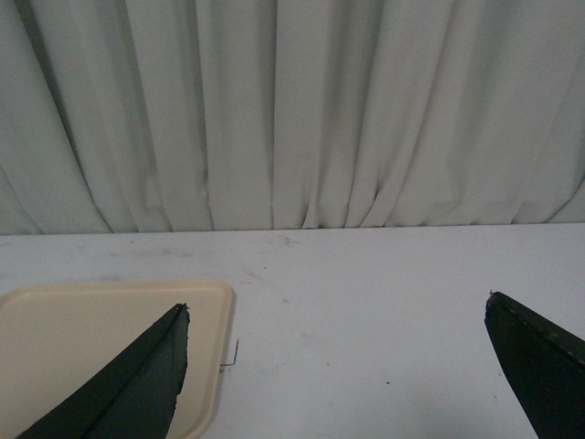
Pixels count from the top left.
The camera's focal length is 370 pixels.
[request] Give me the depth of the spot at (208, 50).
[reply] 43 centimeters.
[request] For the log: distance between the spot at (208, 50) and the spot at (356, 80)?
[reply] 19 centimeters.
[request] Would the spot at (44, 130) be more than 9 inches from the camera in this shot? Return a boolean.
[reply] True
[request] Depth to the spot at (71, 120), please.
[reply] 48 centimeters.
